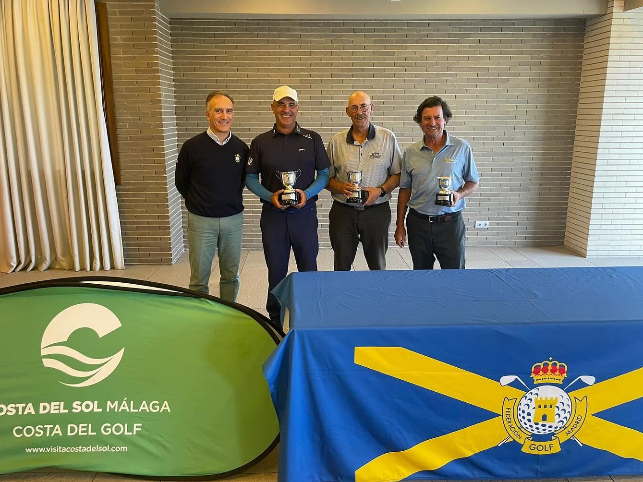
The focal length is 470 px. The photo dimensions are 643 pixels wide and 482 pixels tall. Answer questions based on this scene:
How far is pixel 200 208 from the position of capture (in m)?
3.12

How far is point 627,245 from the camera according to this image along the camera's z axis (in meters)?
5.44

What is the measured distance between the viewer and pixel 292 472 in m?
1.80

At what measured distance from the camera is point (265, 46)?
526 cm

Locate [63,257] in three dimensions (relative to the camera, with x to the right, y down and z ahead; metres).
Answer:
(-2.68, 0.17, 4.89)

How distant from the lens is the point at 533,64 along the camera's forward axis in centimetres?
546

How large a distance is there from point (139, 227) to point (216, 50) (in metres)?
2.13

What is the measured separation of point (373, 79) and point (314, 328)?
4.31 meters

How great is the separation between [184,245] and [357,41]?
10.2 feet

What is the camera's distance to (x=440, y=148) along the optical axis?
3.11 meters

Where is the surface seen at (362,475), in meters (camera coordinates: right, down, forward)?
(0.17, 0.94, 1.93)

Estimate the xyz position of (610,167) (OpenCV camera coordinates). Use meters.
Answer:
(3.15, -0.80, 5.23)

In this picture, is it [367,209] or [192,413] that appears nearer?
[192,413]

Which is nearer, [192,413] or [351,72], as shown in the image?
[192,413]

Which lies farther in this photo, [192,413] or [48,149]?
[48,149]

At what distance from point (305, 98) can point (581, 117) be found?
3171 millimetres

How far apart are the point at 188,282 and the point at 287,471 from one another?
9.88 ft

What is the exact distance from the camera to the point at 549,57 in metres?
5.44

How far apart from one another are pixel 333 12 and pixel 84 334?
4.19 metres

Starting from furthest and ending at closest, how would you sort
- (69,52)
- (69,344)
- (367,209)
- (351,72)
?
(351,72)
(69,52)
(367,209)
(69,344)

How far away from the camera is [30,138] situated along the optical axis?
454 centimetres

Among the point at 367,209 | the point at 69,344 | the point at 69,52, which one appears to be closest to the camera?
the point at 69,344

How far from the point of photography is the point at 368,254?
3.40 m
